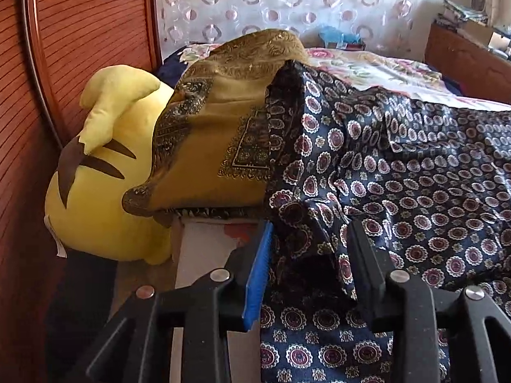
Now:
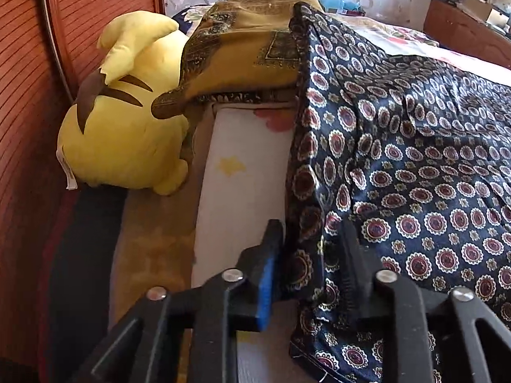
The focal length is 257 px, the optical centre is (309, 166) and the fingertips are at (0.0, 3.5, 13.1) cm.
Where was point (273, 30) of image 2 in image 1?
[247, 112]
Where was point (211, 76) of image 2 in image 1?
[176, 183]
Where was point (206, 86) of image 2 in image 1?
[169, 199]
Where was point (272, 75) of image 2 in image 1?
[240, 191]
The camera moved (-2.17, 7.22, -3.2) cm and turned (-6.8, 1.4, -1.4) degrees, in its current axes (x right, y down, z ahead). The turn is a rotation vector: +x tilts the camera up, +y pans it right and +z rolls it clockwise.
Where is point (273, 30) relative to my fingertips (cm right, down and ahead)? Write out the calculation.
In image 1: (247, 112)
Lens distortion: too large to triangulate
Depth by eye ~ 24.8 cm
Right of the camera ~ -4.0 cm
Down from the camera ~ -14.8 cm
From the fingertips = (right, down, depth) - fingertips = (-4.0, -14.8, 24.8) - (0.0, 3.5, 13.1) = (-4.0, -18.3, 11.7) cm
Would closing now pinch that exact spot? no
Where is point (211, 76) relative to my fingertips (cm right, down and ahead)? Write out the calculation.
In image 1: (176, 183)
Lens distortion: too large to triangulate
Depth by eye ~ 21.0 cm
Right of the camera ~ -8.9 cm
Down from the camera ~ -8.1 cm
From the fingertips = (right, down, depth) - fingertips = (-8.9, -8.1, 21.0) - (0.0, 3.5, 13.1) = (-8.9, -11.6, 7.9) cm
Would closing now pinch that exact spot? no
